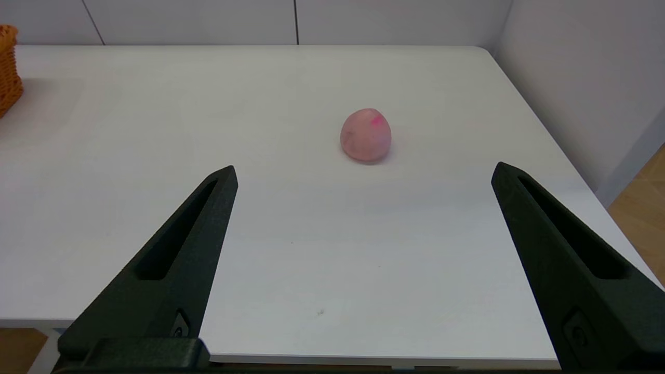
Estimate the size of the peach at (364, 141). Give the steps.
Physical span ≈ 6.3 cm
Opposite edges: (363, 162), (368, 108)
Apparent span = √((368 - 363)² + (162 - 108)²) = 54 px
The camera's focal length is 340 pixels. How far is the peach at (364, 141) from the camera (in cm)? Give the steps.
Depth = focal length · physical span / apparent span = 340 · 6.3 / 54 = 39.7 cm
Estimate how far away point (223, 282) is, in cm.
27.6
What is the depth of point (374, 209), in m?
0.335
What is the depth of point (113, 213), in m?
0.335
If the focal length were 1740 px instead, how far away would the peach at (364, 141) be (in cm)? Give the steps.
Depth = focal length · physical span / apparent span = 1740 · 6.3 / 54 = 203.0 cm
